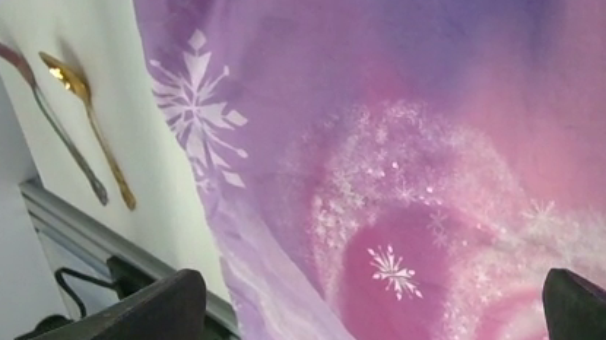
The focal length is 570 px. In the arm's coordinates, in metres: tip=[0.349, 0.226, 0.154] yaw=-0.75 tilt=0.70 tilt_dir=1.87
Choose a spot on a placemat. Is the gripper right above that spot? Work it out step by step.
Placemat: at (504, 136)
Spot straight below the gripper: (561, 116)
Offset right in the picture: about -0.025 m
Offset up in the picture: about -0.016 m
Picture right, in the arm's axes = (cos(yaw), sin(yaw)) = (cos(-0.75), sin(-0.75)) = (0.732, -0.682)
Picture up, in the arm's axes = (-sin(yaw), cos(yaw)) = (0.682, 0.732)
Move = offset right * picture right + offset up * picture up = -0.025 * (0.732, -0.682) + (-0.016) * (0.682, 0.732) = (-0.029, 0.005) m
New position = tip + move = (0.349, 0.226) + (-0.029, 0.005) = (0.320, 0.231) m
Distance to move = sqrt((-0.029)^2 + 0.005^2) = 0.029 m
Lined up (within 0.02 m)? 0.029 >= 0.02, so no
